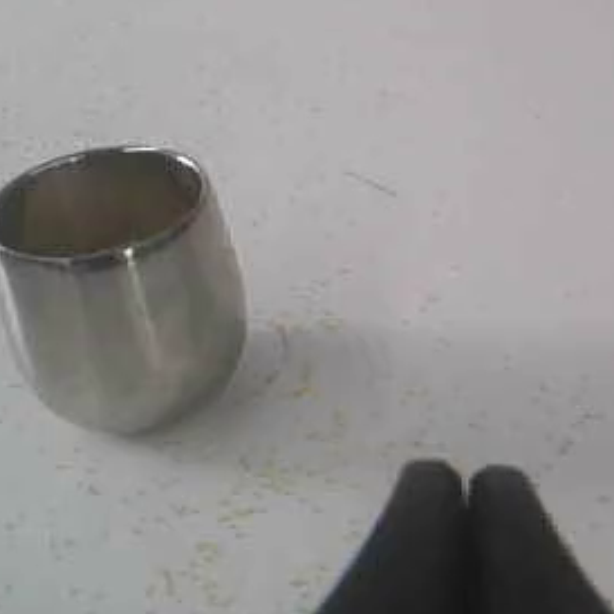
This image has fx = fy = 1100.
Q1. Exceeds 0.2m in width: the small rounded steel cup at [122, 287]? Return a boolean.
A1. false

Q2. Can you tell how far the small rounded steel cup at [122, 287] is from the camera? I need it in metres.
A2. 0.325

